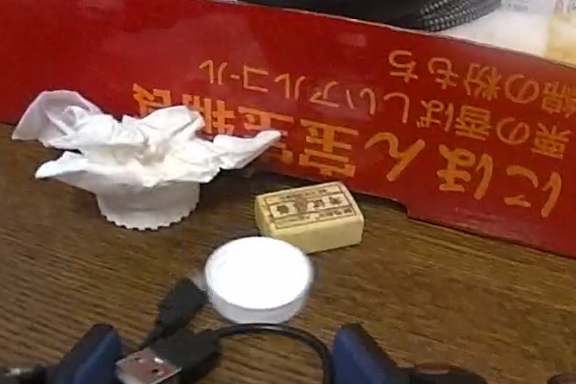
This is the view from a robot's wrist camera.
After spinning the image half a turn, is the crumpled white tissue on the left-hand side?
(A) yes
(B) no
B
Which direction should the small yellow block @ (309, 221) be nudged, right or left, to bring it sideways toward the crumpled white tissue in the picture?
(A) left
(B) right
A
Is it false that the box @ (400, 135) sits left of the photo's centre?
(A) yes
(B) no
A
